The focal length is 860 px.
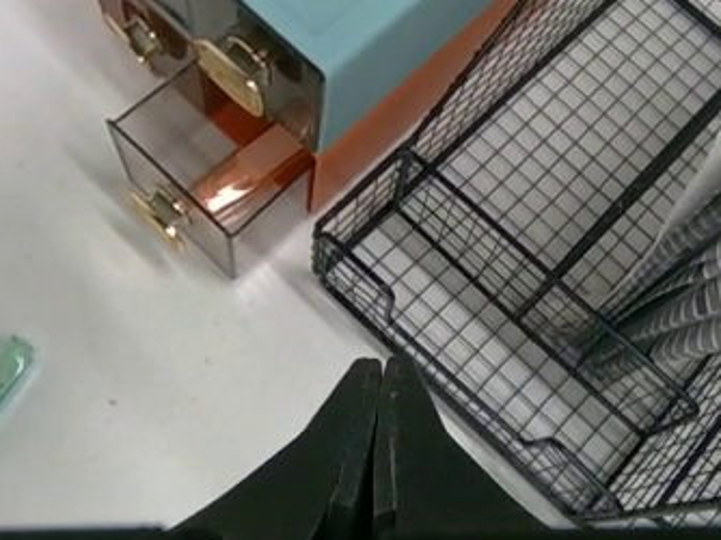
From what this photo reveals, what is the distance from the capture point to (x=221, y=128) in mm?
467

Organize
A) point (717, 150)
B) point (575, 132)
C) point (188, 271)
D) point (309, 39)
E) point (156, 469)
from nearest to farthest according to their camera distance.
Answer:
point (717, 150) < point (309, 39) < point (156, 469) < point (188, 271) < point (575, 132)

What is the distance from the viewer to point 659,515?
324 millimetres

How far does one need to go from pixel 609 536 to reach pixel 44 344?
427 millimetres

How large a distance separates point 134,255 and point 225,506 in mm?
375

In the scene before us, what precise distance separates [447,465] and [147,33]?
15.31 inches

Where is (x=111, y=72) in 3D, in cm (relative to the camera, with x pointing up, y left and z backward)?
(10.9, 13.7, -47.8)

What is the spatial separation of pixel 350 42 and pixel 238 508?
26.7 centimetres

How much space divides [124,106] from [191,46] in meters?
0.079

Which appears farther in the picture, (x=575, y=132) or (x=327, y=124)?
(x=575, y=132)

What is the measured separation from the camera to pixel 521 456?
42.7cm

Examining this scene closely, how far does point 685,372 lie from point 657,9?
24.7cm

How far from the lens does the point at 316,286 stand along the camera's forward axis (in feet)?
1.475

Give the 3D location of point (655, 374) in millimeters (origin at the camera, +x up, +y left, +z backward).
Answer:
(-47, -133, -379)

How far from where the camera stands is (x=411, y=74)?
1.316ft

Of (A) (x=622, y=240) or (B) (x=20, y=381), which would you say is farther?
(A) (x=622, y=240)

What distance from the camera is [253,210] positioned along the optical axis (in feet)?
1.483

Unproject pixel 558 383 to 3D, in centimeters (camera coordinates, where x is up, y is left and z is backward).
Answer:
(-5.9, -10.3, -44.2)

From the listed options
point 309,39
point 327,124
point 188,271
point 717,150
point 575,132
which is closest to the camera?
point 717,150

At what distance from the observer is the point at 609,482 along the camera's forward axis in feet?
1.383

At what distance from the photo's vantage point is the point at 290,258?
17.83 inches

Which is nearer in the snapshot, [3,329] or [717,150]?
[717,150]

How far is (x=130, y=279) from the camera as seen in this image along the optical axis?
0.441 metres
